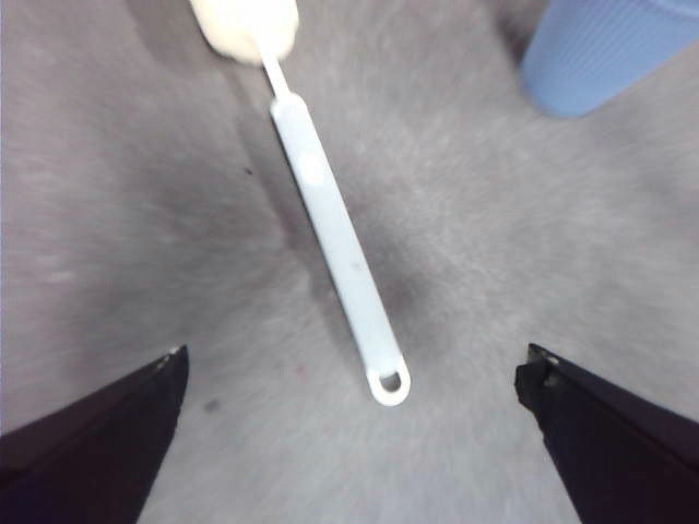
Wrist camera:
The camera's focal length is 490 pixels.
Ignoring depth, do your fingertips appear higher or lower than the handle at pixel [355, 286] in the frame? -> Lower.
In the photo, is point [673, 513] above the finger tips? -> No.
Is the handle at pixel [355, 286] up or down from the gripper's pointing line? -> Down.
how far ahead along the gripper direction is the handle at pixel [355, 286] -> 11.8 centimeters.
